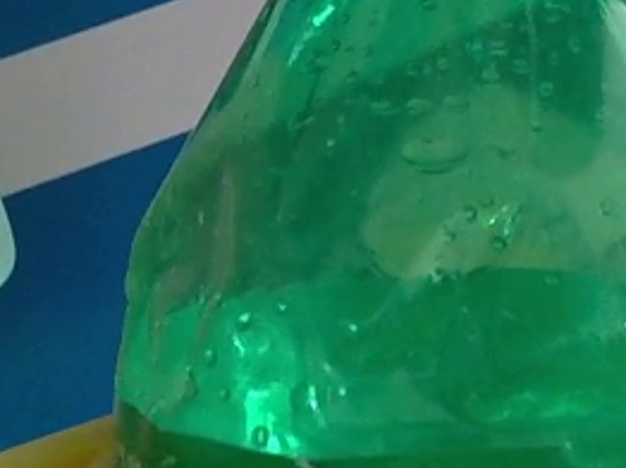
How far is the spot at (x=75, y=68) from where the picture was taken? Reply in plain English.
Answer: Depth: 79.0 centimeters.
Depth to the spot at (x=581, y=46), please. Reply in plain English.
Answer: The spot at (x=581, y=46) sits about 7.2 centimeters away.
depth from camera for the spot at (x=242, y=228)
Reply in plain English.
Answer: The spot at (x=242, y=228) sits about 7.1 centimeters away.
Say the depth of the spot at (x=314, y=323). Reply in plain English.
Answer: Around 6.6 centimeters.
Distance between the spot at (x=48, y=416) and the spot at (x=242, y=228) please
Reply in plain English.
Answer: 73.1 centimeters
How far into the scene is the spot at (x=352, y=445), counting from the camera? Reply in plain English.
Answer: It's about 6.3 centimeters away.
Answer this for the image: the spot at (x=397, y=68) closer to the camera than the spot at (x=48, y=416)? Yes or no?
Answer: yes
